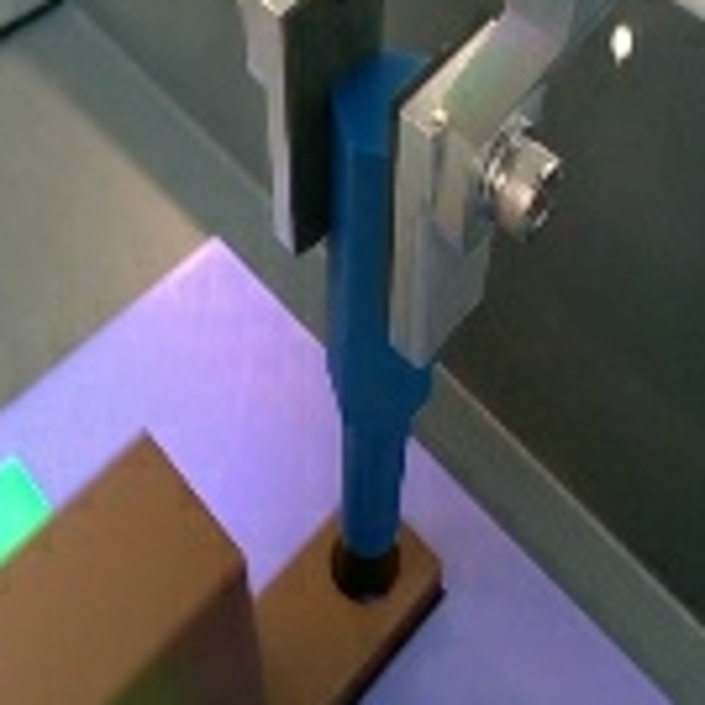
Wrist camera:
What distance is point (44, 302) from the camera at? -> Looks like 35.5 cm.
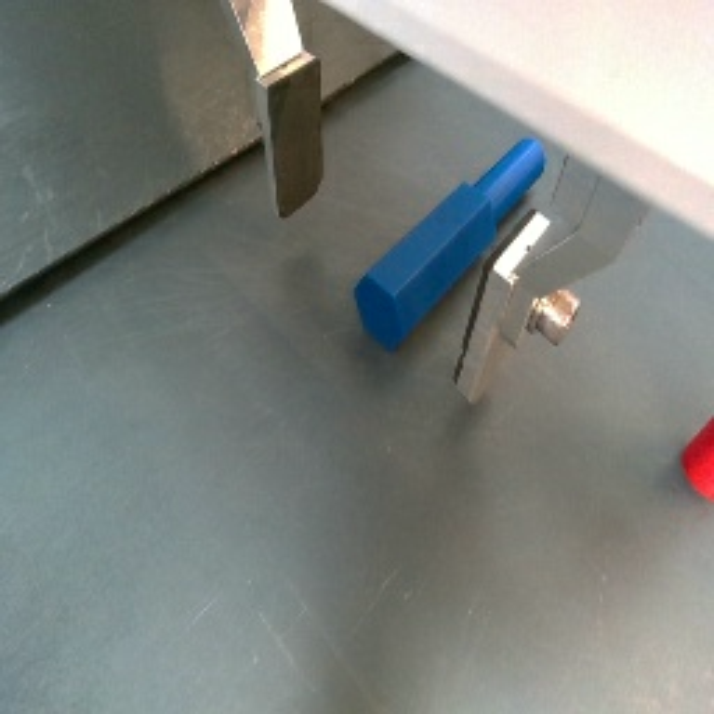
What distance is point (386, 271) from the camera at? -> Looks like 14.0 cm.
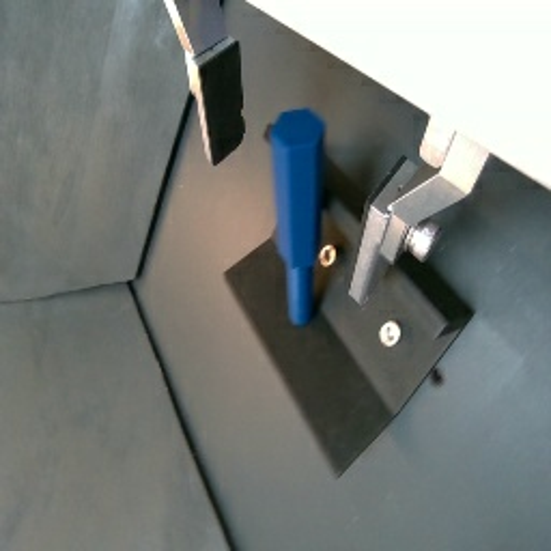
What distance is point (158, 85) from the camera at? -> Looks like 31.1 cm.
